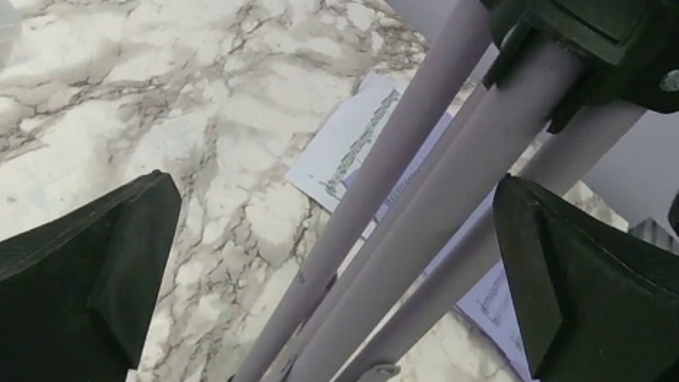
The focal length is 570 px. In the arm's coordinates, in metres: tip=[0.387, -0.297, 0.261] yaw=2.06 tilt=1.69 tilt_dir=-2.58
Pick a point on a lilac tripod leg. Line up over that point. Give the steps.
Lilac tripod leg: pixel (462, 42)
Spot straight below the gripper: (333, 190)
Offset right in the image ≈ 0.022 m
Offset up in the image ≈ 0.038 m
Image right, in the arm's axes = (cos(yaw), sin(yaw)) = (cos(2.06), sin(2.06)) = (-0.470, 0.883)
Image up, in the arm's axes = (-sin(yaw), cos(yaw)) = (-0.883, -0.470)
Move = offset right × image right + offset up × image up = 0.022 × (-0.470, 0.883) + 0.038 × (-0.883, -0.470) = (-0.044, 0.002) m
Goal = tip + move = (0.387, -0.297) + (-0.044, 0.002) = (0.343, -0.295) m
Distance to move = √((-0.044)² + 0.002²) = 0.044 m
Lined up before the move (within 0.02 m)? 0.044 ≥ 0.02, so no
